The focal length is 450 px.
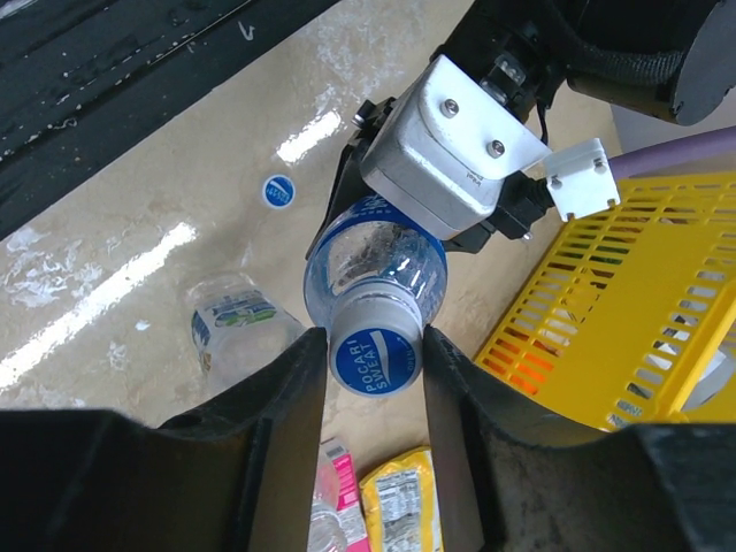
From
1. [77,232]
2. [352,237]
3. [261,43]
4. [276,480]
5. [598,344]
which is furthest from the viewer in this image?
[598,344]

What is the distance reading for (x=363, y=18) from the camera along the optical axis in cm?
39.6

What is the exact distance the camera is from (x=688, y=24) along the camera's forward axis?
0.15 m

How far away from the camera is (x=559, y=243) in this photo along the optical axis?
1.894ft

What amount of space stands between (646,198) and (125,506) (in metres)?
0.60

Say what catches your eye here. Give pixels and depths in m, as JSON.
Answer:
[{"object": "bottle", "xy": [374, 259], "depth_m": 0.164}, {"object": "cap", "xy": [377, 359], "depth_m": 0.140}]

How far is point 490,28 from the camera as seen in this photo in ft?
0.68

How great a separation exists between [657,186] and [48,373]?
627 millimetres

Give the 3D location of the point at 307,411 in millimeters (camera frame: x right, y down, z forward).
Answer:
(-17, 31, 109)

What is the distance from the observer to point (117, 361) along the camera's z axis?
0.36 m

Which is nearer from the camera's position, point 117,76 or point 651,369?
point 117,76

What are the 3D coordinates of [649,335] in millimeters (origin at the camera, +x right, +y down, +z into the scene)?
(254, 49, 419)

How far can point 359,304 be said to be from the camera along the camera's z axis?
14.4 centimetres

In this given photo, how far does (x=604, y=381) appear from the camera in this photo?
0.42 meters

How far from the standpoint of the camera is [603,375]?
42.8cm

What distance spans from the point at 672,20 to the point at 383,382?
0.16 meters

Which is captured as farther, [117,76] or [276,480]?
[117,76]

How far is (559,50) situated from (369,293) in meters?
0.14
